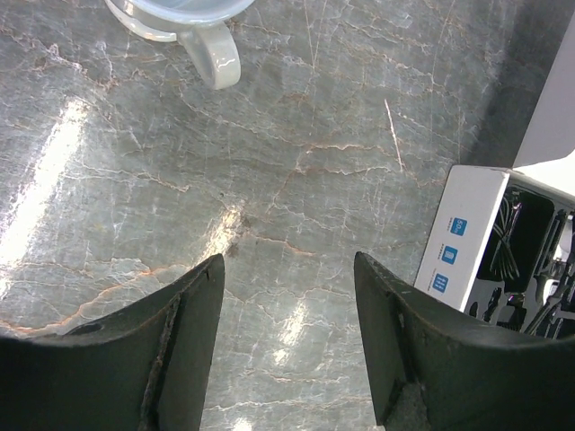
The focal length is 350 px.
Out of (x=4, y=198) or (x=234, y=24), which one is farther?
(x=234, y=24)

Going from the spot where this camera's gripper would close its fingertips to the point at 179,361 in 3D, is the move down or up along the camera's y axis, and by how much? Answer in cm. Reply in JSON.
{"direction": "down", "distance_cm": 1.9}

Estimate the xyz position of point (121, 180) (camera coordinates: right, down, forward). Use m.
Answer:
(-0.114, -0.024, 0.233)

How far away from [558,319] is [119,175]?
0.508 meters

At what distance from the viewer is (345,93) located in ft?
0.953

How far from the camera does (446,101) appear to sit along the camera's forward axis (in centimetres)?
33.9

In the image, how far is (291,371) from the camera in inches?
13.04

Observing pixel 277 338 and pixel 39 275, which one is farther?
pixel 277 338

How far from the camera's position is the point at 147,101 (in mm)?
229

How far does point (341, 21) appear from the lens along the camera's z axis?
0.902ft

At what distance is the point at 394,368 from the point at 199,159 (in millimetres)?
203

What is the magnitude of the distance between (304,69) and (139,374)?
0.828ft

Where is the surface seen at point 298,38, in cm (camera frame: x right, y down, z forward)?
(0.5, -13.4, 26.3)

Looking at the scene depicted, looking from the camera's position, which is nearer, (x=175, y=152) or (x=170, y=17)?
(x=170, y=17)

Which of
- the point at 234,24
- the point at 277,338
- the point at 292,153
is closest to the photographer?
the point at 234,24

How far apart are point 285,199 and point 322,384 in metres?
0.197

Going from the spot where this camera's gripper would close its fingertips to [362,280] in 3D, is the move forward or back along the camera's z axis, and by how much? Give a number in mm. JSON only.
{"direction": "back", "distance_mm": 18}

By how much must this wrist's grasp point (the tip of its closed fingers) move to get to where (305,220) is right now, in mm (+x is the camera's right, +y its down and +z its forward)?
(12, -15, 151)

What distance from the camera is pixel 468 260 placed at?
323 mm

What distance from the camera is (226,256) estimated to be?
10.92 inches

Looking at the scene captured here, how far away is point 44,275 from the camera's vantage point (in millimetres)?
226

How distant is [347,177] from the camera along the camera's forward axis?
1.014 ft

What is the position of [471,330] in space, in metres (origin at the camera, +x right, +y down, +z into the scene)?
(0.036, 0.023, 0.070)

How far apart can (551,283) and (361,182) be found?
276 mm

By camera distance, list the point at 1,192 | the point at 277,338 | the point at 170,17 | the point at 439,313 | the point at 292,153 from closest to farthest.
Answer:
the point at 439,313, the point at 170,17, the point at 1,192, the point at 292,153, the point at 277,338

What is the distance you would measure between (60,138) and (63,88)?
3.0cm

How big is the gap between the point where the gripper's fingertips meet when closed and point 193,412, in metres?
0.067
